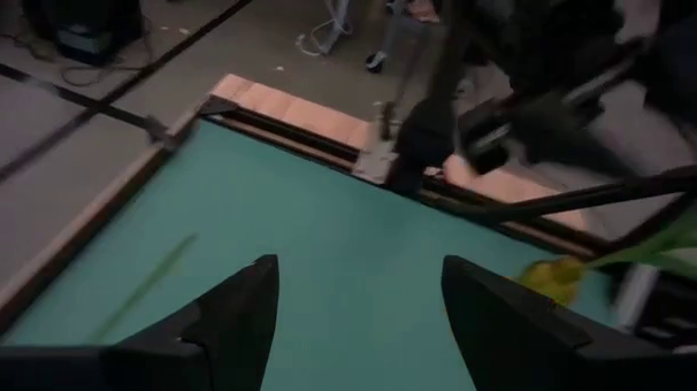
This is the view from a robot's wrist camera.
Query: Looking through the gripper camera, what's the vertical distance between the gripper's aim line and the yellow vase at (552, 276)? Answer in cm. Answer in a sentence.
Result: Jog 18 cm down.
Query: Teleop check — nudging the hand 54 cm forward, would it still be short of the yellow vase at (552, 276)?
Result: No.
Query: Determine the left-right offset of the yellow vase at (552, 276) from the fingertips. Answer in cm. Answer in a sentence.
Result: My estimate is 26 cm to the right.
